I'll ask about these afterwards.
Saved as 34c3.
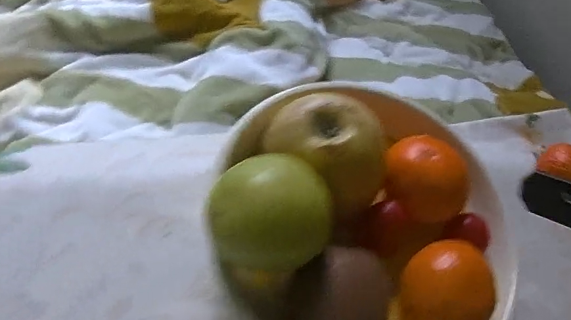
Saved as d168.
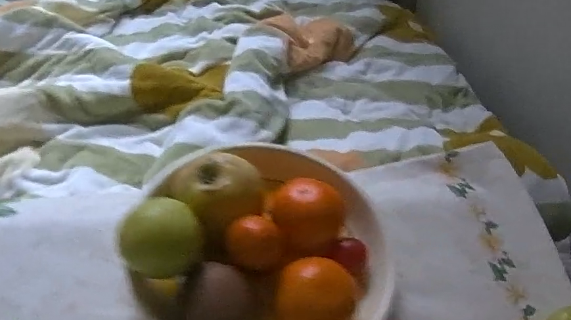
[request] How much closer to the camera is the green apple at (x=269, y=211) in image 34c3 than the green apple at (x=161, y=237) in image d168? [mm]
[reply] 82 mm
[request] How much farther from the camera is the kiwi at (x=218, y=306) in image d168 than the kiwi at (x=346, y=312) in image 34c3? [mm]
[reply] 74 mm
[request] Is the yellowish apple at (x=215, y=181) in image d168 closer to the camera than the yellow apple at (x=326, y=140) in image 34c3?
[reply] nope
